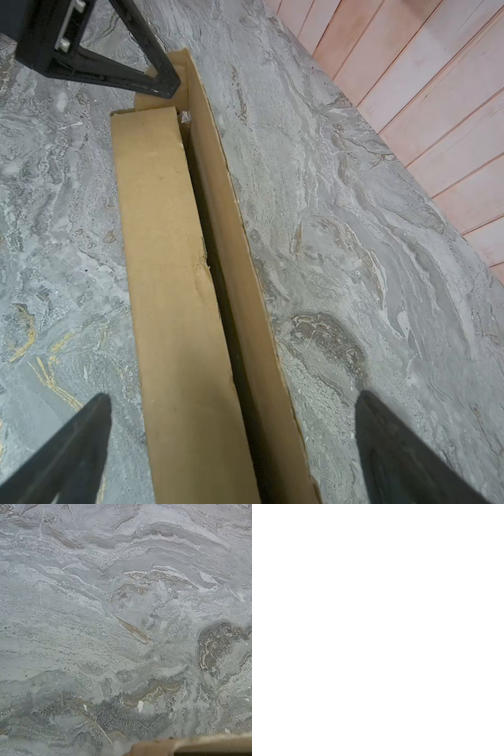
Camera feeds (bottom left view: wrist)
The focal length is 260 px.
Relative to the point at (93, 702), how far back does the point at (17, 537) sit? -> Around 7.8cm, I think.
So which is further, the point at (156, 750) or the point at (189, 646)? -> The point at (189, 646), I'd say.
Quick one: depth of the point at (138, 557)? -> Approximately 41.7cm.
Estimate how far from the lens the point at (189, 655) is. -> The point at (189, 655) sits about 35.5cm away.
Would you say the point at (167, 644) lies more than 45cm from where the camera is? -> Nope
